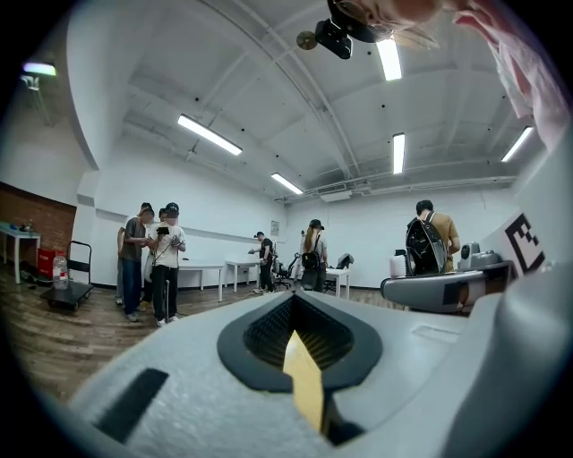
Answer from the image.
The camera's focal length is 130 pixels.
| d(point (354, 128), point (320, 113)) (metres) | 0.83 |
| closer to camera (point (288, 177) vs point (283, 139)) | point (283, 139) |
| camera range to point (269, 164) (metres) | 3.38 |
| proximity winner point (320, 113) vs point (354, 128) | point (320, 113) |
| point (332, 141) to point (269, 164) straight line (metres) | 1.69 |
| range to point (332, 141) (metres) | 2.41 |
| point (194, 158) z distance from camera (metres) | 2.63 |
